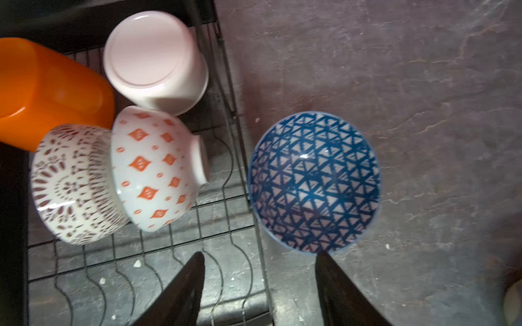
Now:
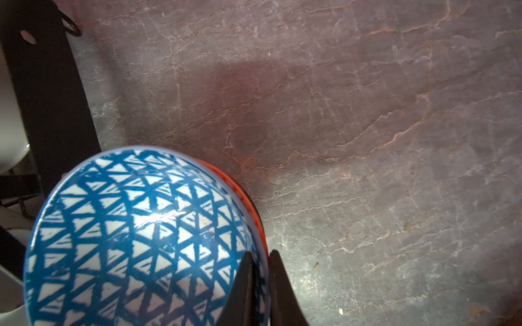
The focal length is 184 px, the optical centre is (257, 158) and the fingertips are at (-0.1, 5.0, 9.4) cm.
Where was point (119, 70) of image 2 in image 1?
[245, 66]
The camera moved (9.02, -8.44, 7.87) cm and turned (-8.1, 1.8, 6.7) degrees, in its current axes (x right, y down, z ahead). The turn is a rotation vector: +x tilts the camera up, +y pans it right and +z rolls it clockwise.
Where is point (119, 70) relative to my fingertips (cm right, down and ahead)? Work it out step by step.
Match in image 1: (245, 66)
Lens distortion: small
With the camera's turn undone = (245, 66) rotated by (8.1, -1.8, -6.7) degrees = (225, 33)
Disparity in x = 225 - 119 = 106 px
Pixels from centre = 225 - 257 = -32 px
Depth = (focal length × move right - pixels from centre × move ahead) / disparity = (184 × 9.02 - (-32) × 7.87) / 106 = (1659.68 - (-251.84)) / 106 = 1911.52 / 106 = 18.0 cm
Right of the camera ≈ -13.6 cm
Down from the camera ≈ -8.1 cm
Offset = (right, down, depth) - fingertips = (-13.6, -8.1, 18.0) - (-0.1, 5.0, 9.4) = (-13.5, -13.1, 8.6) cm
If I closed now, would that point be between the fingertips? no
